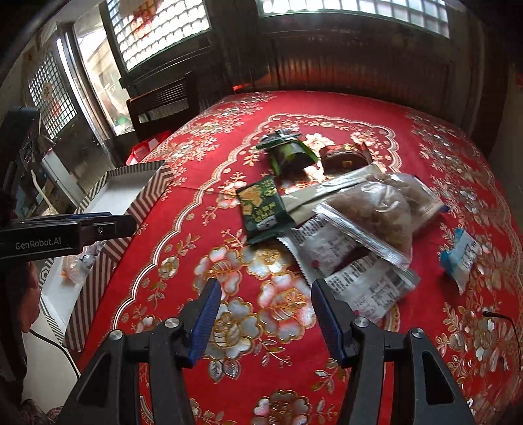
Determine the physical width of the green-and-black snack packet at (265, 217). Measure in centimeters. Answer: 4.8 centimeters.
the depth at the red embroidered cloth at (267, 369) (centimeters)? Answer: 13.6 centimeters.
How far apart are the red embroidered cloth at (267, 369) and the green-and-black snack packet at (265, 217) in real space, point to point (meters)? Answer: 0.148 meters.
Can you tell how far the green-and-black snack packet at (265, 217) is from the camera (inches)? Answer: 8.3 inches.
